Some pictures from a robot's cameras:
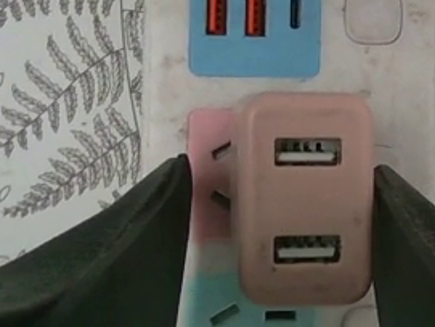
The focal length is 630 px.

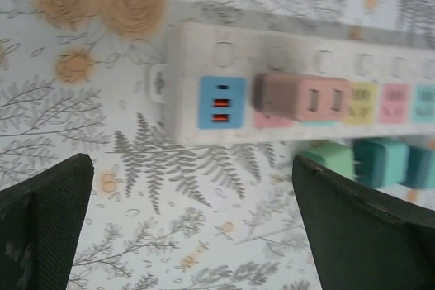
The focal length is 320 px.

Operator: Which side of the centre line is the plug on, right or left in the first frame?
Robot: Right
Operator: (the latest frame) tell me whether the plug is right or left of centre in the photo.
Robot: Right
